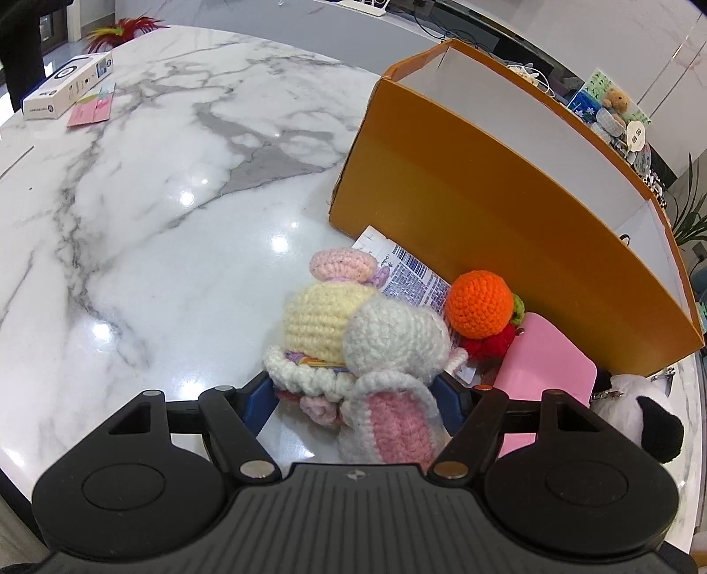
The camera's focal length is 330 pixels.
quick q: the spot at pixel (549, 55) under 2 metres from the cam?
Yes.
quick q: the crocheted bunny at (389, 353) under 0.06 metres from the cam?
No.
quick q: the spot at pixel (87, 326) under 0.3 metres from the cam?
Yes.
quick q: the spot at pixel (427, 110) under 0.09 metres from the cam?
No.
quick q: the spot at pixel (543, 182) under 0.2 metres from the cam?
Yes.
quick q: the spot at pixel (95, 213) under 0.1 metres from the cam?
No.
